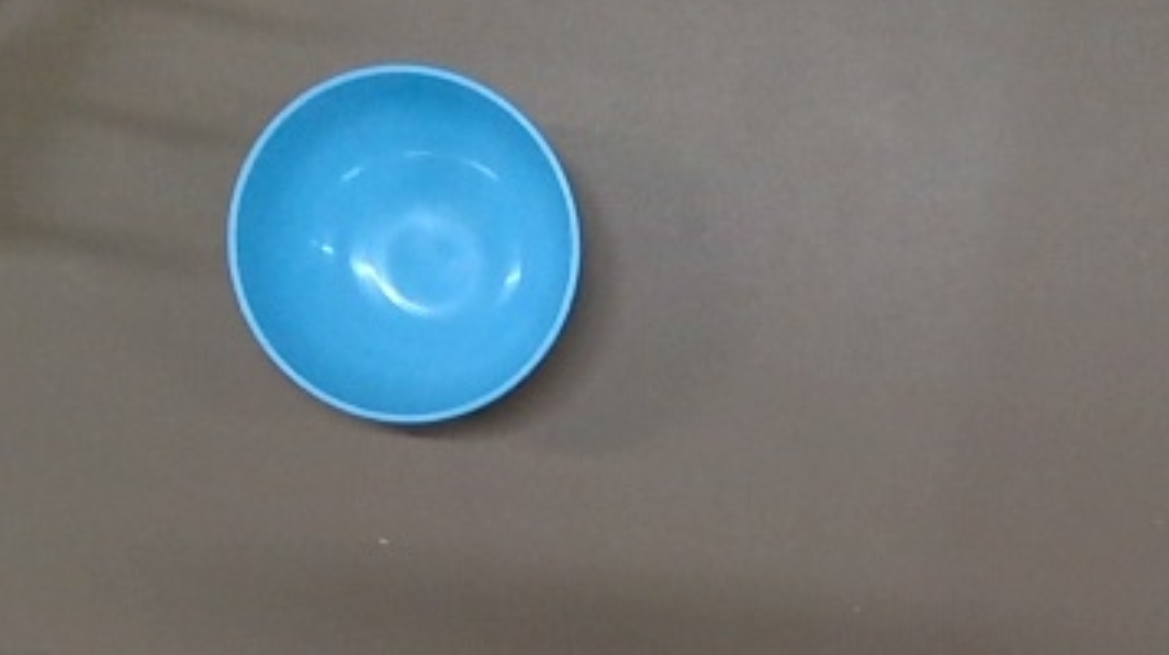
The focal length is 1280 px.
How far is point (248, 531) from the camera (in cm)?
55.2
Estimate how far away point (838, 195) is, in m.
0.533
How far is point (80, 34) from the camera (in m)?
0.527
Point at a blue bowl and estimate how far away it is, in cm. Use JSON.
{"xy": [406, 241], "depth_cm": 52.3}
